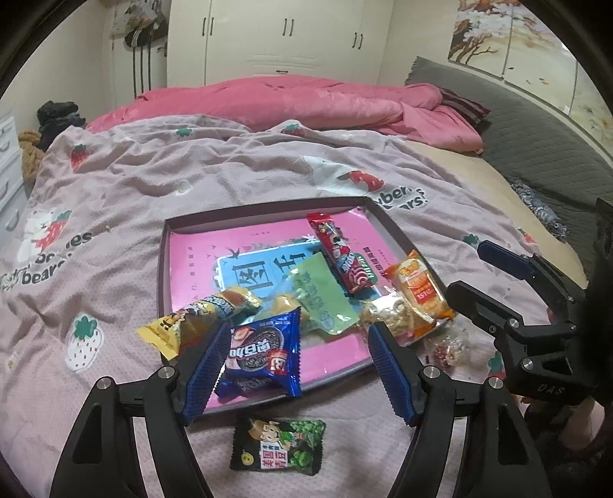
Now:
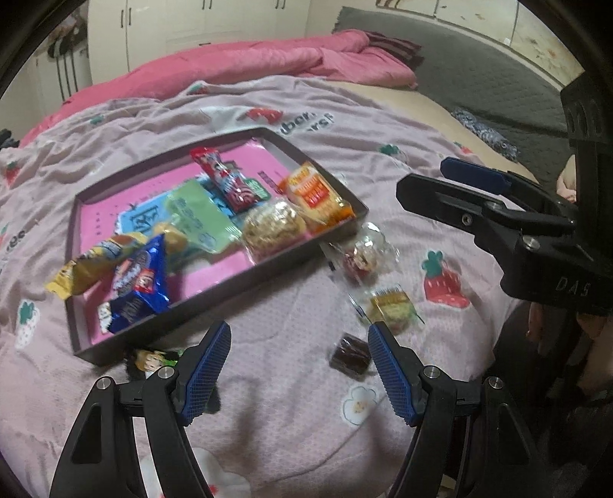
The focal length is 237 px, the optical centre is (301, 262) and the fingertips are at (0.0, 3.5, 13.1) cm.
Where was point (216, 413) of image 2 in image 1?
[315, 475]
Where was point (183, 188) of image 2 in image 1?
[308, 261]
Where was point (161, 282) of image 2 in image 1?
[293, 363]
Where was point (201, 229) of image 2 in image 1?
[322, 307]
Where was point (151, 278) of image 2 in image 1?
[284, 359]
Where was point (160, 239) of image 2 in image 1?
[291, 317]
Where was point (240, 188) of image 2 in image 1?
[357, 269]
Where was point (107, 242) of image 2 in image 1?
[218, 299]
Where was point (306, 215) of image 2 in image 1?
[414, 310]
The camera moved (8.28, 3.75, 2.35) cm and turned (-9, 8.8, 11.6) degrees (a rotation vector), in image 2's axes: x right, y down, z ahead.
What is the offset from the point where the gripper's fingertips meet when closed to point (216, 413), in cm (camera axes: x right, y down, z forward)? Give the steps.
Match in image 1: (315, 475)
Lens distortion: too large to triangulate
Estimated depth ≈ 13.7 cm
Right of the camera ≈ -6.1 cm
Down from the camera ≈ 10.9 cm
Offset = (right, down, depth) - fingertips = (-6.1, 10.9, 13.7) - (0.0, 3.5, 13.1) = (-6.1, 7.4, 0.6) cm
Between the fingers? no
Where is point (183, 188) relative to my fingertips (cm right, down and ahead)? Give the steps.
Match in image 1: (308, 261)
Lens distortion: too large to triangulate
Estimated depth ≈ 20.1 cm
Right of the camera ≈ -11.4 cm
Down from the camera ≈ -7.2 cm
Offset = (right, down, depth) - fingertips = (-11.4, -7.2, 20.1) - (0.0, 3.5, 13.1) = (-11.4, -10.7, 7.0) cm
Between the fingers? no
